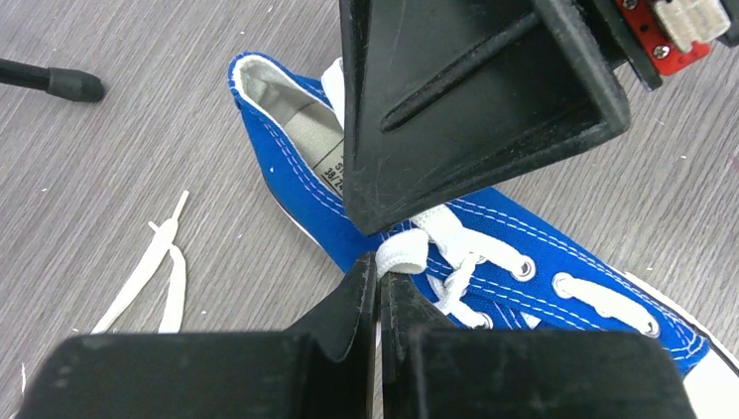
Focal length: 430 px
How far into the scene is the spot at pixel (99, 190), counting from the camera? A rough figure will do.
about 0.26 metres

What's the camera's distance to the spot at pixel (109, 13)? A rough figure will do.
about 0.28 metres

what's the real distance the spot at pixel (38, 42) to the spot at pixel (270, 278)
A rough figure will do.
about 0.23 metres

Where along the depth axis is the spot at pixel (724, 196), counting from the camera? A rough figure will do.
about 0.19 metres

Please report the distance between the lens and the spot at pixel (38, 42). A rough figure will do.
about 0.29 metres

camera to the spot at pixel (587, 28) longer than camera to the spot at pixel (270, 278)? Write 1 for yes and 0 for no.
0

What's the camera depth reading for the spot at pixel (350, 12)? A rough figure will do.
about 0.09 metres

Kindly provide the distance between the spot at pixel (350, 12) and the spot at pixel (109, 13). A rough figure will do.
about 0.27 metres

